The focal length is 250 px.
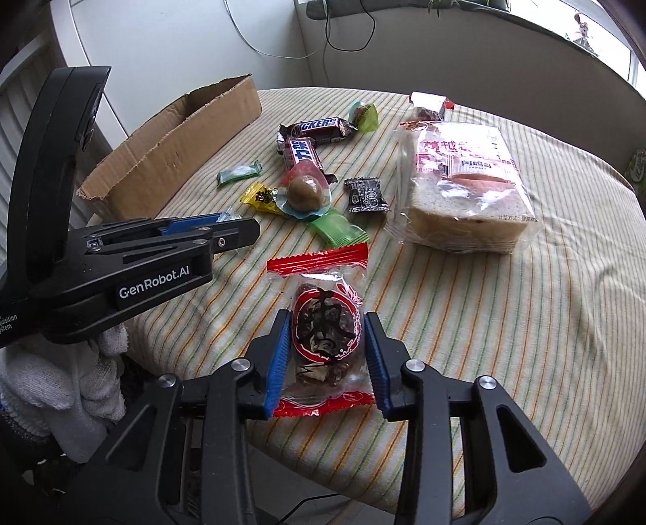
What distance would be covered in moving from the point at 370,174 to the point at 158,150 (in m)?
0.20

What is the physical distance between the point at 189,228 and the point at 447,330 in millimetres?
174

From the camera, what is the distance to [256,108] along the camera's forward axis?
29.9 centimetres

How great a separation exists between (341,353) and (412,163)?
0.420ft

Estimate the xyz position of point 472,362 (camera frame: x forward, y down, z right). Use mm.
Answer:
(105, 57, 79)

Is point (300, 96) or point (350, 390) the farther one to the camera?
point (300, 96)

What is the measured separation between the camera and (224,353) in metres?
0.13

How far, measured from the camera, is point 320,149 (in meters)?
0.23

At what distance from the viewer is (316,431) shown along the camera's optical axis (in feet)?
0.33

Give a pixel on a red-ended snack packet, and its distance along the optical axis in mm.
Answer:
(325,323), 105 mm

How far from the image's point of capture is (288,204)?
17.7 centimetres

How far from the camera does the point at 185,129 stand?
205mm

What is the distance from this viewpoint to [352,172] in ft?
0.67

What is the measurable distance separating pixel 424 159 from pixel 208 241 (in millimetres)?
141

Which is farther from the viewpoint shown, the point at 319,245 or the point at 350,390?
the point at 319,245

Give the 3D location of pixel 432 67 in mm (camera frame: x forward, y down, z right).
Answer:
(486, -510, 295)

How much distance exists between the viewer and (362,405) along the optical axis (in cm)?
10.4

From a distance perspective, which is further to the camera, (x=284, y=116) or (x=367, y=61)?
(x=367, y=61)
